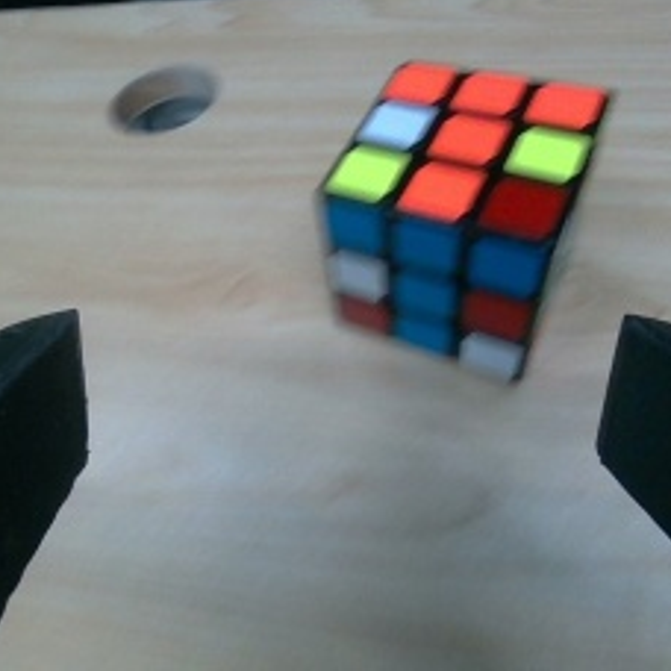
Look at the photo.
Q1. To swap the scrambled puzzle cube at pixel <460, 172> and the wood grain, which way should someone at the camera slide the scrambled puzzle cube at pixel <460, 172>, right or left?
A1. Left.

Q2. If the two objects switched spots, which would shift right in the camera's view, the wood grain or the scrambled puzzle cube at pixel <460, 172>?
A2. The wood grain.

